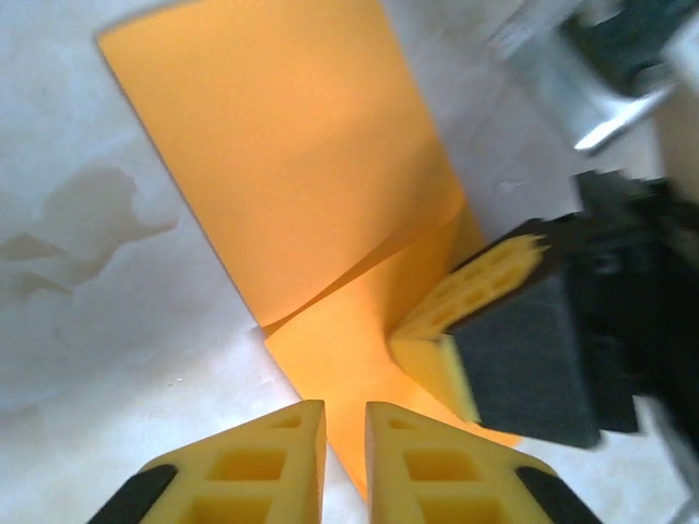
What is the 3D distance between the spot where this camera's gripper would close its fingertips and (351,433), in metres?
0.071

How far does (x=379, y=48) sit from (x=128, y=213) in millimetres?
107

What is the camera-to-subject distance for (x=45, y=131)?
119 mm

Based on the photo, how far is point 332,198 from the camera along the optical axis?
0.154 meters

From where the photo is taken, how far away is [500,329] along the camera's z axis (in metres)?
0.119

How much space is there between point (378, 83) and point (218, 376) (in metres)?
0.119

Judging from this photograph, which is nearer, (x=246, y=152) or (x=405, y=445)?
(x=405, y=445)

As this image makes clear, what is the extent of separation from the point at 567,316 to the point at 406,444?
0.065 m

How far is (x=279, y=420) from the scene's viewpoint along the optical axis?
0.081 metres

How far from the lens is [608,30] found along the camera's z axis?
3.56 inches

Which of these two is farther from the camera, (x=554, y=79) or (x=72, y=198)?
(x=72, y=198)

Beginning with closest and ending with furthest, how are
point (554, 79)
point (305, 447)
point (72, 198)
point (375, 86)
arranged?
point (305, 447)
point (554, 79)
point (72, 198)
point (375, 86)

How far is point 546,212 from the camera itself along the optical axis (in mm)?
195

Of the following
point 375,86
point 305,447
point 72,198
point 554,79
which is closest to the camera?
point 305,447

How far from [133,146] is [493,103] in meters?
0.142

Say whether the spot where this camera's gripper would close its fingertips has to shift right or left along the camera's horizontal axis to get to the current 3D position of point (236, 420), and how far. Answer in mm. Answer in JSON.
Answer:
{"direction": "left", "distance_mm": 36}

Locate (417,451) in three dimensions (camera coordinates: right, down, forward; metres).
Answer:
(0.013, 0.031, 0.072)

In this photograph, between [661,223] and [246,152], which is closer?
[661,223]

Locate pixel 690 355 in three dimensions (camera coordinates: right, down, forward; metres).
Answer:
(0.082, 0.021, 0.100)

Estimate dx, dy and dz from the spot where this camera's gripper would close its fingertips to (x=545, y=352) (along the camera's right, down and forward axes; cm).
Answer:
(5.5, -1.1, 2.4)

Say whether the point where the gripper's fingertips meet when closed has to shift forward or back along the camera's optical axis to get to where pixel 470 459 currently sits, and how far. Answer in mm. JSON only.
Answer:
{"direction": "back", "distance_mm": 25}

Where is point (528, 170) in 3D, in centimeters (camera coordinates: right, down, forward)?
(8.3, -4.2, 19.1)

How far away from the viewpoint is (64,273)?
4.81 inches

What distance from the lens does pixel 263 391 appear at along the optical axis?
145 millimetres

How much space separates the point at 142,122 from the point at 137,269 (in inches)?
1.75

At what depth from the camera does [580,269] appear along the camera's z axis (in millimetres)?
113

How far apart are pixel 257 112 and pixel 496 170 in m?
0.103
